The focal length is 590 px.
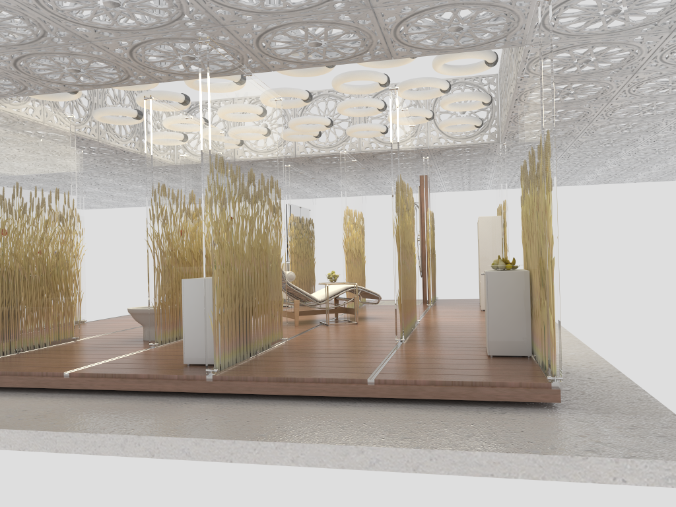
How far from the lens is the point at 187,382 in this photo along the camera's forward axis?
446 centimetres

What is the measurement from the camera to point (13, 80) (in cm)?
608

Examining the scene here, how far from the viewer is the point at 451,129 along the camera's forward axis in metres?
9.99

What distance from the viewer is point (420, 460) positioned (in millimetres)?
3145

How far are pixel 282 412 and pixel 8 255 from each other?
11.6ft

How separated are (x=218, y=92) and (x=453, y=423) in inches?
120

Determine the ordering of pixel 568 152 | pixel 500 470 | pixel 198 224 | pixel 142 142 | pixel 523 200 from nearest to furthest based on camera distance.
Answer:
pixel 500 470 < pixel 523 200 < pixel 198 224 < pixel 142 142 < pixel 568 152

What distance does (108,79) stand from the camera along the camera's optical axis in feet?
20.1

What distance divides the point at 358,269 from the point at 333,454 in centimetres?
703

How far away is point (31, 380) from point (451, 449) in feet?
11.5

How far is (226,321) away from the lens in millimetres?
4693

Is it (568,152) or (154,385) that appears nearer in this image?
(154,385)

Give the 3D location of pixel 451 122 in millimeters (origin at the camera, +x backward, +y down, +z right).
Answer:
(-9475, -2121, 1843)

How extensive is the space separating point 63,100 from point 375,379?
584cm

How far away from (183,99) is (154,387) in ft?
14.8

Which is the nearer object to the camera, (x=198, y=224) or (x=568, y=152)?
(x=198, y=224)

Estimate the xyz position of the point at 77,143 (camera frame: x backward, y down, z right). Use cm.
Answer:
(-925, -174, -412)

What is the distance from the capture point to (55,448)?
3647 millimetres

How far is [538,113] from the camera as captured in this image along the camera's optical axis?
13.4 ft

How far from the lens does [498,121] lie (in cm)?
1017

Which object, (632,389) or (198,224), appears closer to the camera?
(632,389)

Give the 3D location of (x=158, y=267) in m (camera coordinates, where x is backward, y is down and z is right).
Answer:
(-6.09, 0.15, -1.87)

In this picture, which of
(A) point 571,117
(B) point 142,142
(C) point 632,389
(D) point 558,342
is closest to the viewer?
(D) point 558,342
